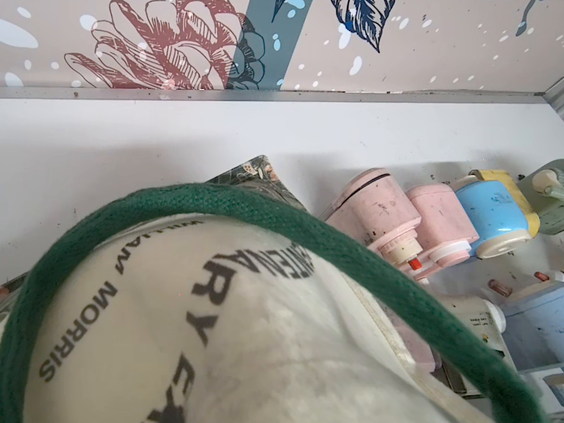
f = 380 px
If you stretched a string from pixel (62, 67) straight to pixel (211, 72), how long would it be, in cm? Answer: Looks like 19.6 cm.
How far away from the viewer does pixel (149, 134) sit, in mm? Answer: Roughly 428 mm.
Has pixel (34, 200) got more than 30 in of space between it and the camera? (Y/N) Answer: N
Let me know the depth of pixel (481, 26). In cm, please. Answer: 65.4 cm or so.
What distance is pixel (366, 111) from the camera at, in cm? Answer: Roughly 61.1 cm.
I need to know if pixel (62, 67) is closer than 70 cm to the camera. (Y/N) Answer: Y
